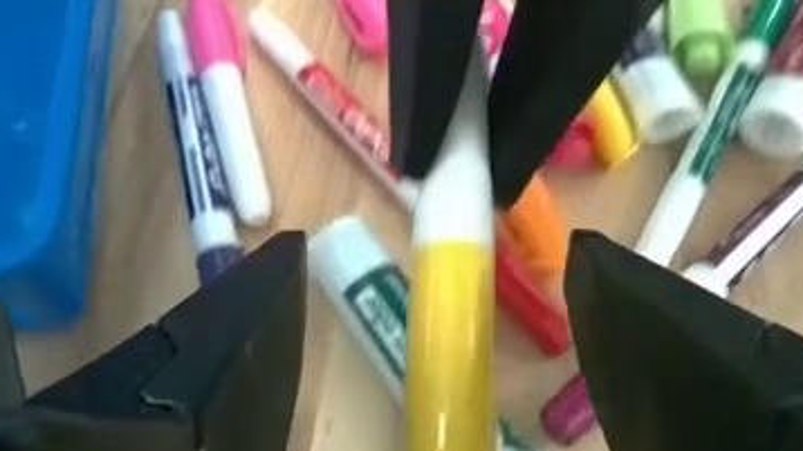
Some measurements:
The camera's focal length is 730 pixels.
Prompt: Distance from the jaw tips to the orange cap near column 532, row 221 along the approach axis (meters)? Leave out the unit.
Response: 0.073

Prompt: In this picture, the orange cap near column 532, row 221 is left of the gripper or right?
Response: right

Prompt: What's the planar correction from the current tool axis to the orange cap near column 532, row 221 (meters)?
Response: 0.030 right, 0.028 down

